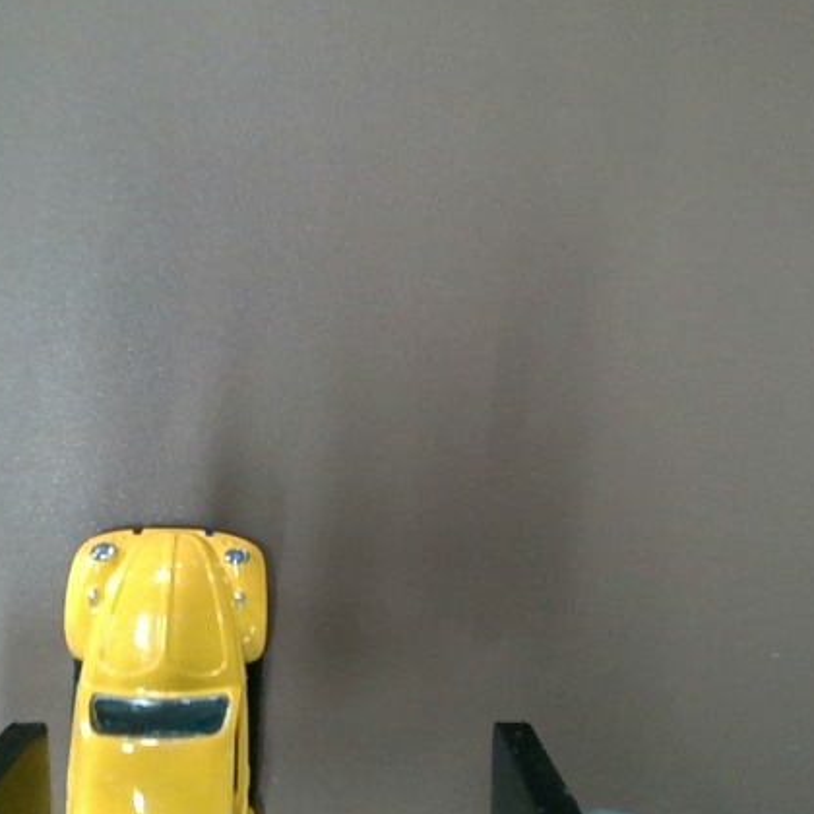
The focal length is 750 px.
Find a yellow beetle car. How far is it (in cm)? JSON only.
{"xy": [165, 603], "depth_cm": 16.7}
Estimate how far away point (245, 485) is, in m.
0.20
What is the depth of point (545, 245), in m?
0.21
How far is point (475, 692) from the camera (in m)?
0.20
